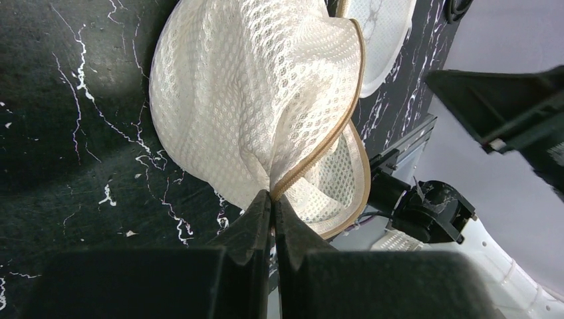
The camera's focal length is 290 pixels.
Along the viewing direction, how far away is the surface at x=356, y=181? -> Looks like 17.4 cm.
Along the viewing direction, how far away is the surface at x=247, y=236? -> Looks like 8.7 cm.
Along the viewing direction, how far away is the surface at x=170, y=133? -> Looks like 16.1 cm.
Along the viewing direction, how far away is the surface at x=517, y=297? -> Looks like 39.3 cm.
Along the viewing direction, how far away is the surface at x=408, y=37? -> Looks like 37.4 cm.
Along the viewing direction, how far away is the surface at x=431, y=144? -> Looks like 68.8 cm.
